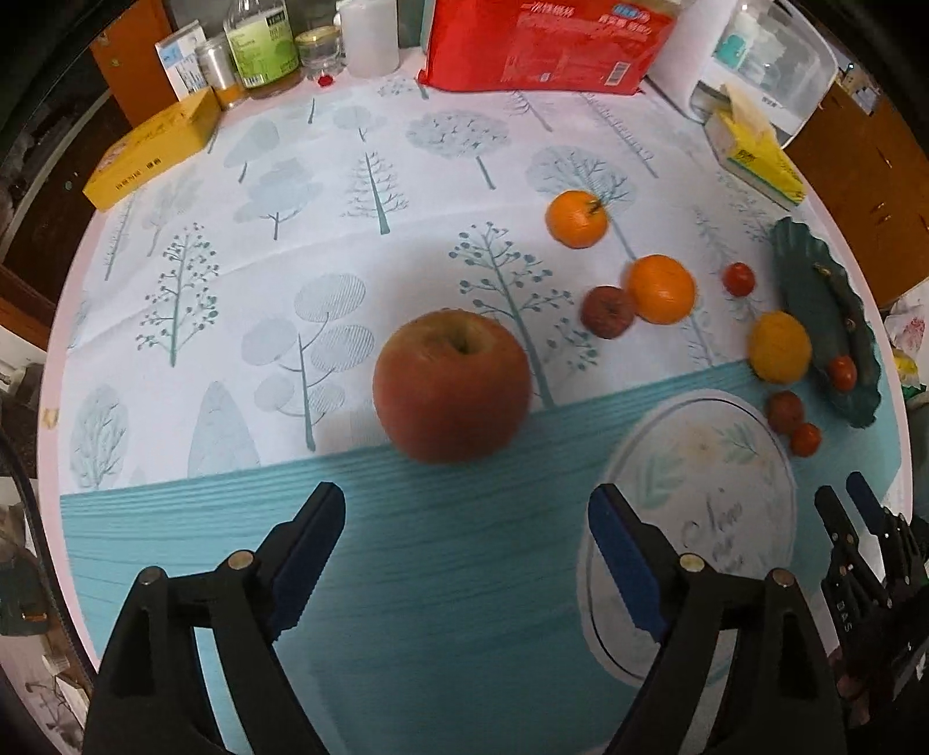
Q1. Planning a pinch grasp on the red apple at pixel <452, 385>: how wide is it?
A. 6.5 centimeters B. 13.2 centimeters
A1. A. 6.5 centimeters

Q2. Hey, which is nearer the camera, the tabletop at pixel <348, 174> or the red apple at pixel <452, 385>?
A. the red apple B. the tabletop
A2. A. the red apple

Q3. What distance separates the tabletop at pixel <348, 174> from the red apple at pixel <452, 385>?
A. 9.7 centimeters B. 20.8 centimeters
A3. B. 20.8 centimeters

